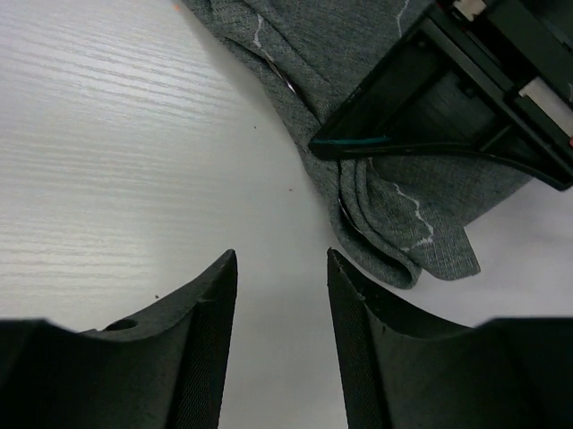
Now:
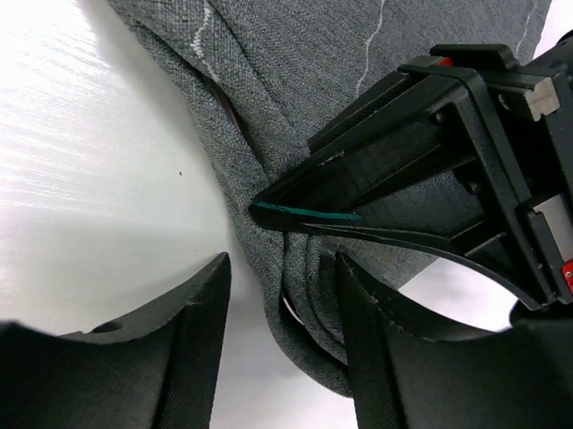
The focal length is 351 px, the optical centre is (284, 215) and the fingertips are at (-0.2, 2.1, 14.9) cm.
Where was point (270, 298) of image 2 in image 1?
[331, 209]
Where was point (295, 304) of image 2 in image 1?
[350, 211]
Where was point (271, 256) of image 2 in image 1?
[329, 179]
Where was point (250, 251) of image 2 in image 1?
[315, 179]
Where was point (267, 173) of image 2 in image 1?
[318, 119]
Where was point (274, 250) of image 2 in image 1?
[331, 174]
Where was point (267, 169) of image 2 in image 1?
[317, 116]
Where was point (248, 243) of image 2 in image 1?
[313, 173]
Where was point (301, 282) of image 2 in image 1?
[351, 195]
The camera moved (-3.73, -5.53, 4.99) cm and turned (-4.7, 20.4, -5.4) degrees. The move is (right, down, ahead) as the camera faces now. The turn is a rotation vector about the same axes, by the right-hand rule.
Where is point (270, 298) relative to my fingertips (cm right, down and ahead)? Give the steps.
Match in image 1: (331, 209)
Lens distortion: small
With the camera's turn undone = (331, 209) rotated by (4.7, -20.4, 5.4) degrees = (206, 178)
Shift in y = 178 - 298 = -120 px
Pixels from centre = 178 - 215 = -37 px
Depth = (focal length · move down - pixels from centre · move ahead) / shift = (351 · (-5.53) - (-37) · 4.99) / (-120) = (-1941.03 - (-184.63)) / (-120) = -1756.4 / (-120) = 14.6 cm
Right of the camera = (x - centre x) · depth / focal length = (270 - 284) · 14.6 / 351 = -0.6 cm
Down from the camera = (y - centre y) · depth / focal length = (298 - 215) · 14.6 / 351 = 3.5 cm
Offset = (right, down, depth) - fingertips = (-0.6, 3.5, 14.6) - (-0.2, 2.1, 14.9) = (-0.4, 1.4, -0.3) cm
Between the fingers? yes
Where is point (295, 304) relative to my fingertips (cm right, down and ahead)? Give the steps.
Match in image 1: (350, 211)
Lens distortion: small
With the camera's turn undone = (350, 211) rotated by (4.7, -20.4, 5.4) degrees = (225, 182)
Shift in y = 182 - 304 = -122 px
Pixels from centre = 182 - 215 = -33 px
Depth = (focal length · move down - pixels from centre · move ahead) / shift = (351 · (-5.53) - (-33) · 4.99) / (-122) = (-1941.03 - (-164.67)) / (-122) = -1776.36 / (-122) = 14.6 cm
Right of the camera = (x - centre x) · depth / focal length = (295 - 284) · 14.6 / 351 = 0.5 cm
Down from the camera = (y - centre y) · depth / focal length = (304 - 215) · 14.6 / 351 = 3.7 cm
Offset = (right, down, depth) - fingertips = (0.5, 3.7, 14.6) - (-0.2, 2.1, 14.9) = (0.7, 1.6, -0.3) cm
Between the fingers? yes
